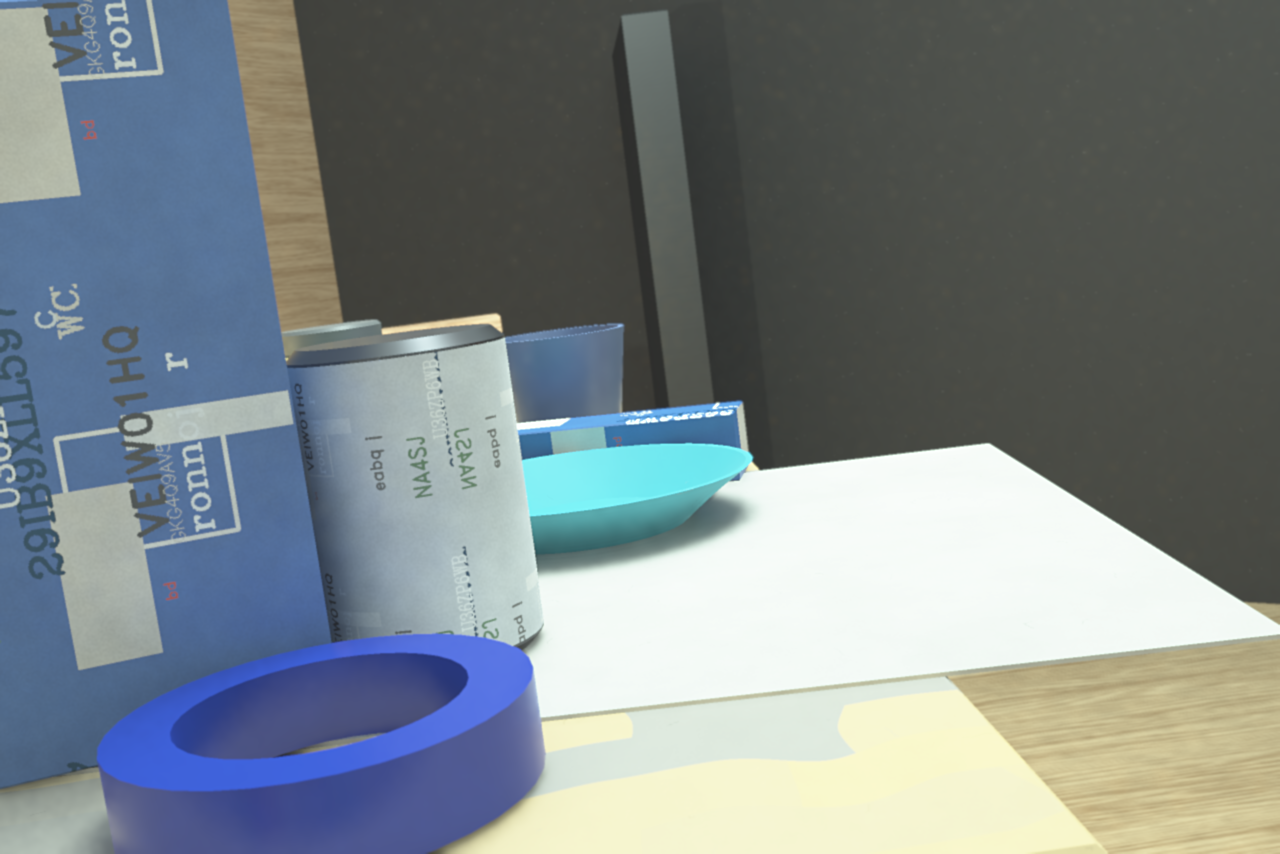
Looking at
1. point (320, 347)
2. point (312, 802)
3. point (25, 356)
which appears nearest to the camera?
point (312, 802)

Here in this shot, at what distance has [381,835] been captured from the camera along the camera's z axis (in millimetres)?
294

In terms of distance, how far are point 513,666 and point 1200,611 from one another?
20.9 centimetres

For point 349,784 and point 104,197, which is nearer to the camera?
point 349,784

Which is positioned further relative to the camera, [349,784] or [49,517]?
[49,517]

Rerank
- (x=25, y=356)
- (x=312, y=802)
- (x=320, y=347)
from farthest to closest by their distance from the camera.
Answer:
(x=320, y=347) > (x=25, y=356) > (x=312, y=802)

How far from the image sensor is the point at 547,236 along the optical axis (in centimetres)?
386.8

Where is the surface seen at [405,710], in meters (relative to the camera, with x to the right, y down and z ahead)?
(-0.068, 0.082, 0.379)

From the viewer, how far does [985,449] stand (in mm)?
704

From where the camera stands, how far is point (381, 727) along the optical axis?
0.382 meters

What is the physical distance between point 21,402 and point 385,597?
12.2cm

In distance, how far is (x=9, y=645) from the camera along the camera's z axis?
1.223ft

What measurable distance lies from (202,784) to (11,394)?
0.458ft

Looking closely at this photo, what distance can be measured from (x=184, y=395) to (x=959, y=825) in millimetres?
244

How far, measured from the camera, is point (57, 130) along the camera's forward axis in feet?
1.201

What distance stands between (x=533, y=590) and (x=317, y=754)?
0.152m

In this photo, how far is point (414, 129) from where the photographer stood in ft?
13.444

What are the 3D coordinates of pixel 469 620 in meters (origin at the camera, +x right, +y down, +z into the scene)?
(-0.055, 0.063, 0.425)

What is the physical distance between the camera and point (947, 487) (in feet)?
2.036

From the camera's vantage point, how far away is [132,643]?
384 mm

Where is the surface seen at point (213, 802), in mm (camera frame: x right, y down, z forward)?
(-94, 82, 289)

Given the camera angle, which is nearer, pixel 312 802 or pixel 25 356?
pixel 312 802

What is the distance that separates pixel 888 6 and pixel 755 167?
20.64 inches
